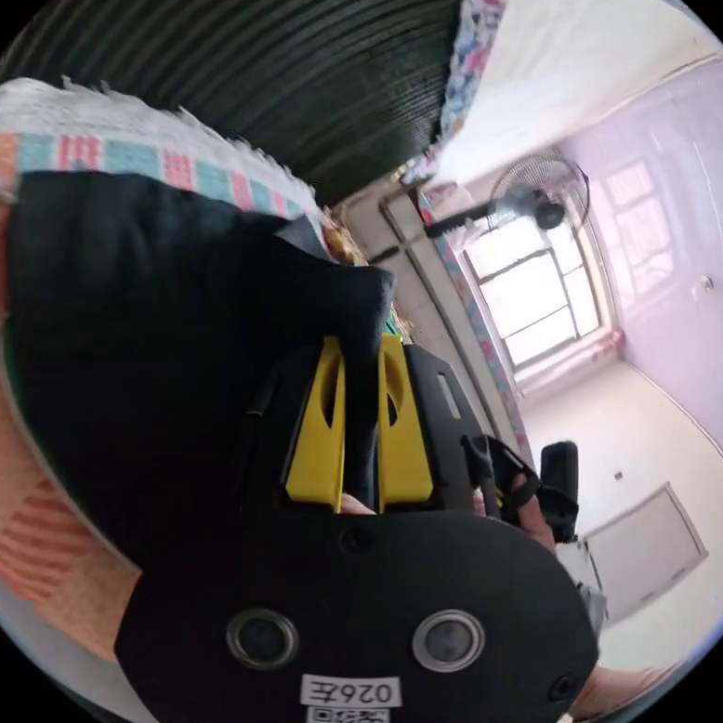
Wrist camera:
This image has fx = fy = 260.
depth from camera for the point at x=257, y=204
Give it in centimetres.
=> 39.2
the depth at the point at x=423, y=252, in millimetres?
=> 1641
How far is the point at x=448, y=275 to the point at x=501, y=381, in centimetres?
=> 99.2
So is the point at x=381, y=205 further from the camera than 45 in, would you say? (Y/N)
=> Y
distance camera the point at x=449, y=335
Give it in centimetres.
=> 187.6
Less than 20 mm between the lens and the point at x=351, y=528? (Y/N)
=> N
